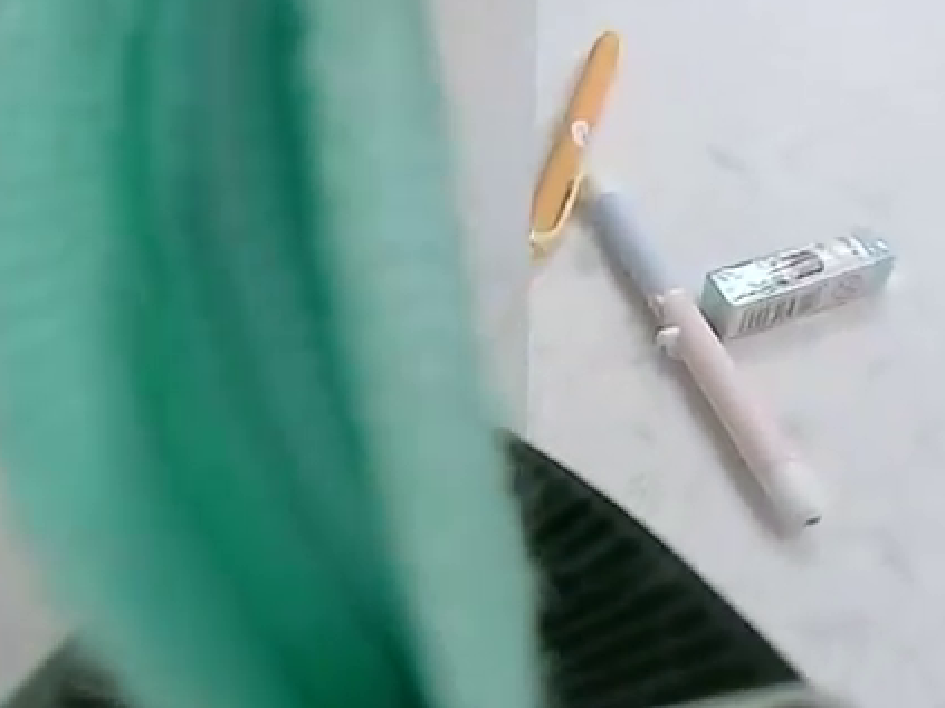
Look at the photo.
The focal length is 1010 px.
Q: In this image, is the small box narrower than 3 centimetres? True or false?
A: true
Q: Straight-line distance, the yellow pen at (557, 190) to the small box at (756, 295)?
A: 8.0 centimetres
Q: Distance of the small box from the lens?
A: 30.6 centimetres
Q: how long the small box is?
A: 6.0 centimetres
